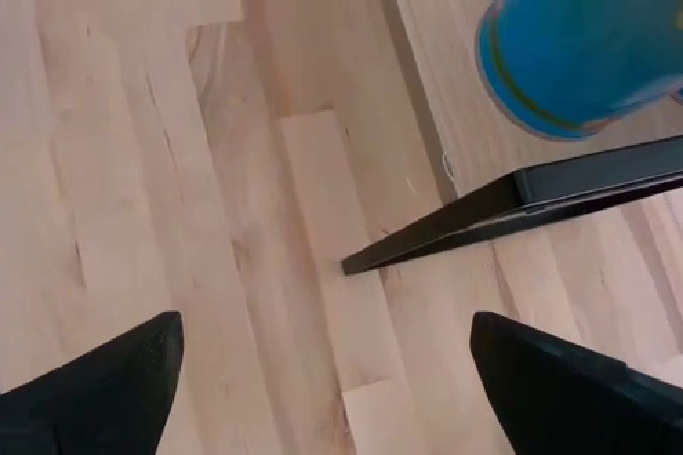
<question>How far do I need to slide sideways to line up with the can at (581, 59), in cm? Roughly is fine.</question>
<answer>8 cm to the right</answer>
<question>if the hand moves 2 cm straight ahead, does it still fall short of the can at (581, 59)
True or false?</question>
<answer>true</answer>
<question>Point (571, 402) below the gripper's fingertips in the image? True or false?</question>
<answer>true</answer>
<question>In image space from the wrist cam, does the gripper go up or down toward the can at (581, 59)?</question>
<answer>up</answer>
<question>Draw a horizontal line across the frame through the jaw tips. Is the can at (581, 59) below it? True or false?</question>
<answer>false</answer>
